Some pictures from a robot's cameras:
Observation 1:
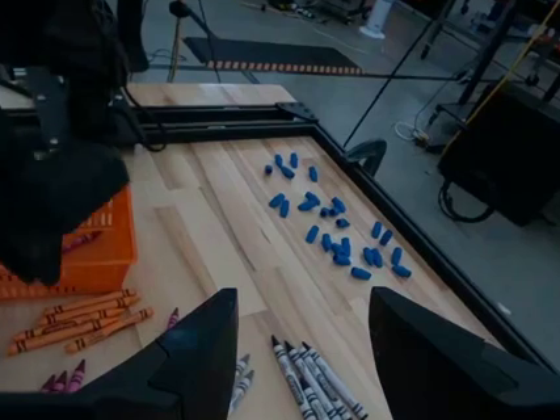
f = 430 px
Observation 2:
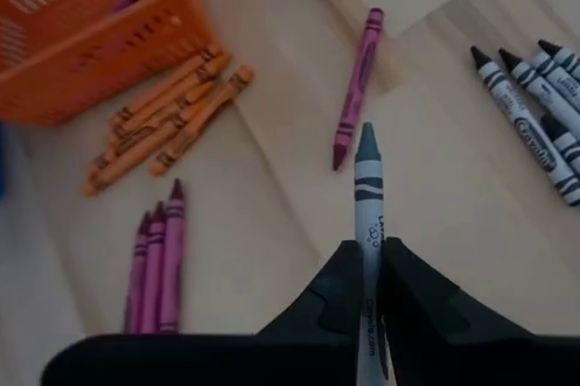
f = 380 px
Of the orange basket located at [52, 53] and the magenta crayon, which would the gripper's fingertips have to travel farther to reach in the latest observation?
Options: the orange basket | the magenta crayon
the orange basket

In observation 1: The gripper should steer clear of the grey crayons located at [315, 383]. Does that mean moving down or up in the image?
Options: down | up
up

